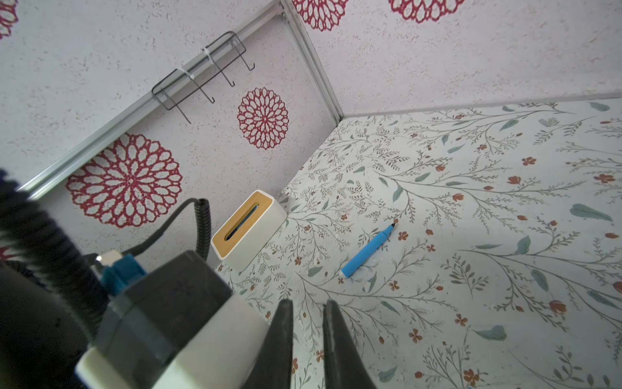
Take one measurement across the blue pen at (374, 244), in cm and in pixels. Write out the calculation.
True span ≈ 12.0 cm
Endpoints: (342, 276), (394, 225)
Span in pixels = √((394 - 342)² + (276 - 225)²) = 73 px
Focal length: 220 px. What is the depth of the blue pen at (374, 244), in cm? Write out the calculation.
Depth = focal length × true span / span in pixels = 220 × 12.0 / 73 = 36.2 cm
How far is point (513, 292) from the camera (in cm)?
24.4
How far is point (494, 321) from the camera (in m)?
0.237
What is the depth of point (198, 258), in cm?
8.6
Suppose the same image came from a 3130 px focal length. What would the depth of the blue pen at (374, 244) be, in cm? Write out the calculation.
Depth = focal length × true span / span in pixels = 3130 × 12.0 / 73 = 514.5 cm
